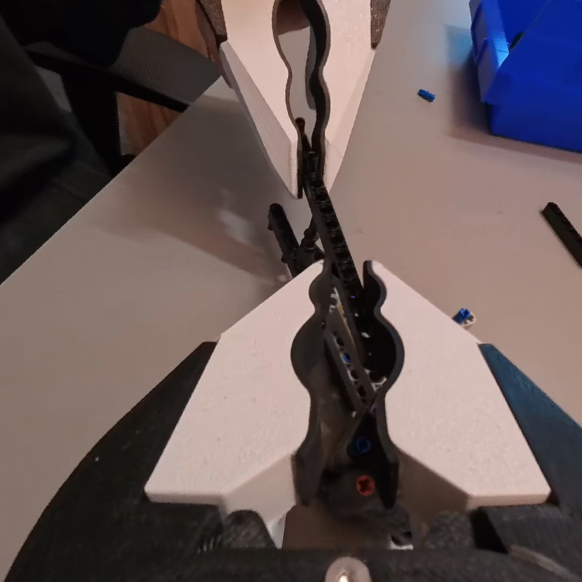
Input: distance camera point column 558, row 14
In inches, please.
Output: 9.3 inches
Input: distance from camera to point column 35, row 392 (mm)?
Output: 188 millimeters
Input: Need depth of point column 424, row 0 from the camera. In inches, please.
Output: 18.8 inches
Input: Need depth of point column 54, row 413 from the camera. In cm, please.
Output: 18.2 centimeters
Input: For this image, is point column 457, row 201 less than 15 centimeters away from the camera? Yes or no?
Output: no
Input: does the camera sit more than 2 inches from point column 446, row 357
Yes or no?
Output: yes
